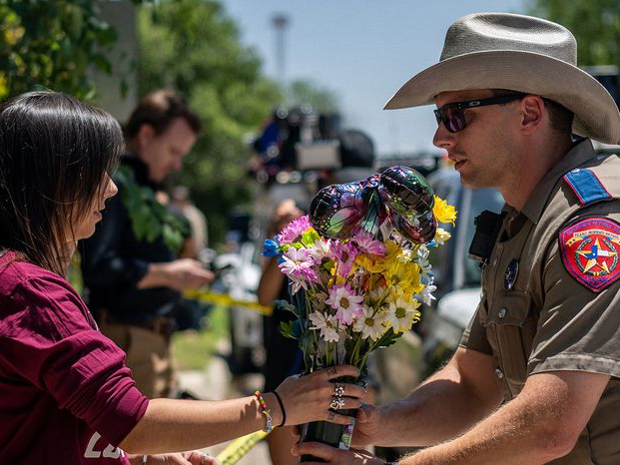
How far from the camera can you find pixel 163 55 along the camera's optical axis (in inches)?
1154

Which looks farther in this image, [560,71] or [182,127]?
[182,127]

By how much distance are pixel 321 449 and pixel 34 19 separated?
8.04 ft

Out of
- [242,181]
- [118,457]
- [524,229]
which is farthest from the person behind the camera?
[242,181]

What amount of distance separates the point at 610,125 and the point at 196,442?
1508mm

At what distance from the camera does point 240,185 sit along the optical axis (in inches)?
1253

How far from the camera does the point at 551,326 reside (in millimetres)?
2425

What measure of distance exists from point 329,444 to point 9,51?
2524mm

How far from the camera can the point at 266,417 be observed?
237cm

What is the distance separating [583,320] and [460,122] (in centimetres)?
73

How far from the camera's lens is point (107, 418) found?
6.77 feet

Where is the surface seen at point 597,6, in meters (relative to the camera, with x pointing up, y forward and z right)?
(4.63, 19.55, 5.88)

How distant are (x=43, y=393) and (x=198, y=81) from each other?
29.9 m

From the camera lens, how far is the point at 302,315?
2.69m

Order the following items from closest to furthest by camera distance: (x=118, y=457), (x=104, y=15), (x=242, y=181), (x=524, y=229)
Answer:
(x=118, y=457) < (x=524, y=229) < (x=104, y=15) < (x=242, y=181)

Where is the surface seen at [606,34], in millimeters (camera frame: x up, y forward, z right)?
(3969, 19146, 5935)

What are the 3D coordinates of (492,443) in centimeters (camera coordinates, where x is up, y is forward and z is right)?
(-54, 243, 47)

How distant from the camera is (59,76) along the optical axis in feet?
14.1

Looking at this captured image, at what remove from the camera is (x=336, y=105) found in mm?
67064

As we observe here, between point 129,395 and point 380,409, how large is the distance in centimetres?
104

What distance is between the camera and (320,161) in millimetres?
5640

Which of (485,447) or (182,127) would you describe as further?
(182,127)

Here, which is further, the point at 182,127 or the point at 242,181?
the point at 242,181
